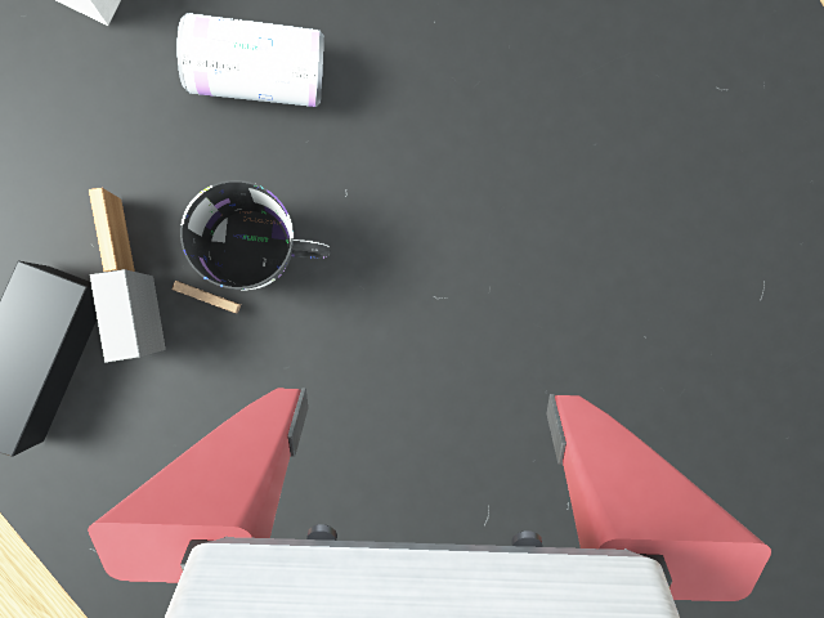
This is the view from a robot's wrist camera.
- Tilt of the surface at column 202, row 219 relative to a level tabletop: 87°
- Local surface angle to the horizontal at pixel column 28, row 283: 0°
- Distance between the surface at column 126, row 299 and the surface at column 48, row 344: 0.082 meters
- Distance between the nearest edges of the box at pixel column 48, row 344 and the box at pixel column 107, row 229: 0.017 meters
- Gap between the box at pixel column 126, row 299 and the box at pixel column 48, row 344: 0.013 meters
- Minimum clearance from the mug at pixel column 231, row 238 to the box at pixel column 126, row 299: 0.049 meters
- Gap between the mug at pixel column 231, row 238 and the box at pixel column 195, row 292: 0.015 meters
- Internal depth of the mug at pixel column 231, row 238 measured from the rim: 0.100 meters
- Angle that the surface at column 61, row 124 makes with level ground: 0°
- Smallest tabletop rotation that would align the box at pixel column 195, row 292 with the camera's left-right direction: 21°
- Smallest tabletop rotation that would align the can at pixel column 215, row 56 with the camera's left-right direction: 3°
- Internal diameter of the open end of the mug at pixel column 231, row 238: 0.082 meters
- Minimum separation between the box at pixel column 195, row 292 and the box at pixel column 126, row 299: 0.018 meters
